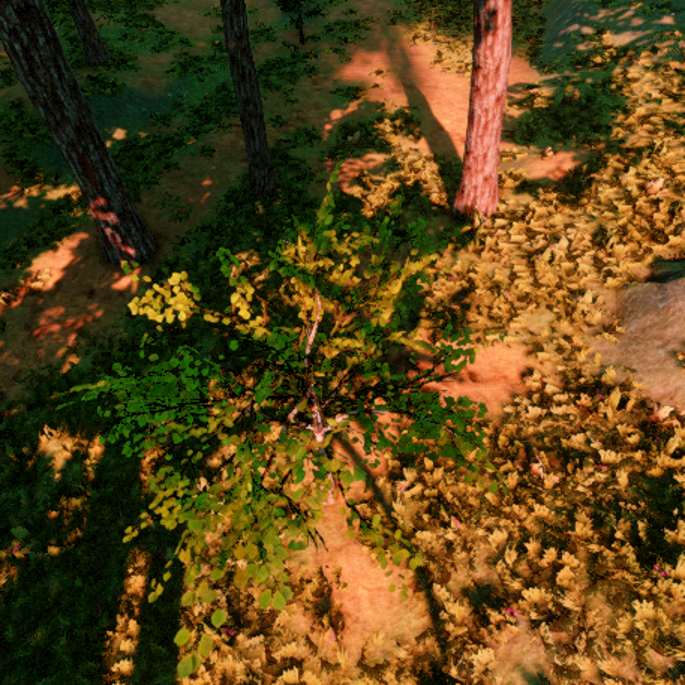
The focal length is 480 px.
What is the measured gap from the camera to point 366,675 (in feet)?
21.4

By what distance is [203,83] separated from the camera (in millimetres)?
17554

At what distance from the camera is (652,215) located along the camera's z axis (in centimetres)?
1049

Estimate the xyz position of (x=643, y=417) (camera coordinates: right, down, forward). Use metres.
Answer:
(4.72, 1.15, 7.71)

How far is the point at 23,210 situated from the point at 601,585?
614 inches

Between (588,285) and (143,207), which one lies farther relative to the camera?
(143,207)

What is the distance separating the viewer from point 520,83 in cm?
1605

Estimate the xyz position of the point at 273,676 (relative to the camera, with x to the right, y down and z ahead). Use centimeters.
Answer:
(-93, 443, 668)

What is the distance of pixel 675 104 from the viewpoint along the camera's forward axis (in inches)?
503

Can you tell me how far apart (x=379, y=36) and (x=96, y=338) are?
1734cm

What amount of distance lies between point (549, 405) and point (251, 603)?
224 inches

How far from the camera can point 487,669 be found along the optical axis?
6.21m

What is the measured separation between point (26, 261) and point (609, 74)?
17497 millimetres

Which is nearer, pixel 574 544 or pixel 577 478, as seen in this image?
pixel 574 544

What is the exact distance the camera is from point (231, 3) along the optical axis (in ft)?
32.6

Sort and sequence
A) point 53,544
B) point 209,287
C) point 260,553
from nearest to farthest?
point 260,553 → point 53,544 → point 209,287

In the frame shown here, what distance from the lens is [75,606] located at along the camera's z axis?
7.39 m

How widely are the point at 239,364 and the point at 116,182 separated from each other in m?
5.24

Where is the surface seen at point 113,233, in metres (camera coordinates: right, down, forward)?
(-5.58, -2.69, 11.40)

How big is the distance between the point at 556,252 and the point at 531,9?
14781mm

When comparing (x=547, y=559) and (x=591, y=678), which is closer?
(x=591, y=678)

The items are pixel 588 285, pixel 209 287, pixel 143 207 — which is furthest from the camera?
pixel 143 207

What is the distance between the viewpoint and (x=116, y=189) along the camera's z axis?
10784 mm
